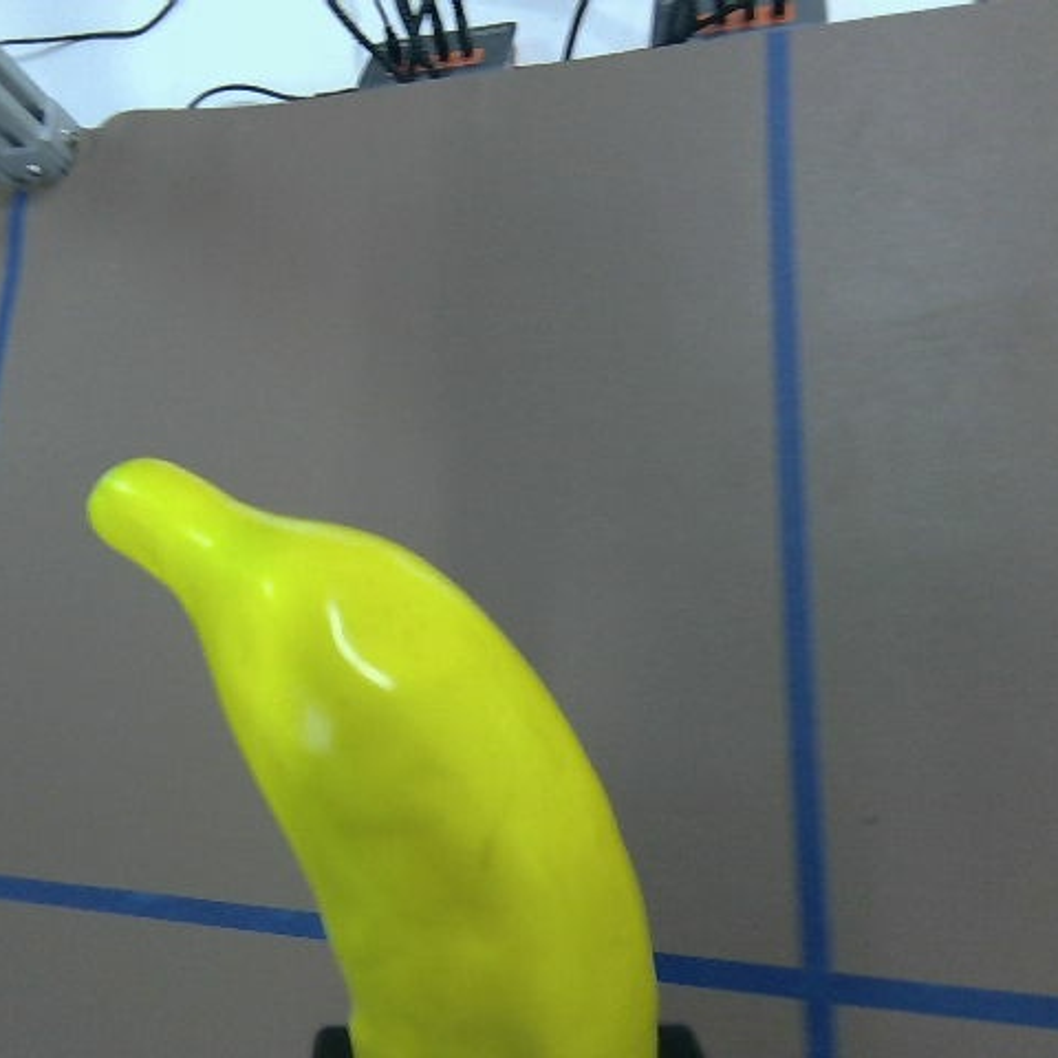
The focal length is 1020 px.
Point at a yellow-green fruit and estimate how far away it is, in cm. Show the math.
Position in the image: (430, 787)
Edge pixels: (275, 816), (542, 683)
Span in pixels = sqrt((542 - 275)^2 + (816 - 683)^2) = 298 px
Physical span: about 3.6 cm
Distance from the camera = focal length * physical span / span in pixels = 1020 * 3.6 / 298 = 12.3 cm
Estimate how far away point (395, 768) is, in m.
0.12
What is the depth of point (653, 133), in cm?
46.5
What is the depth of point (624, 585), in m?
0.41
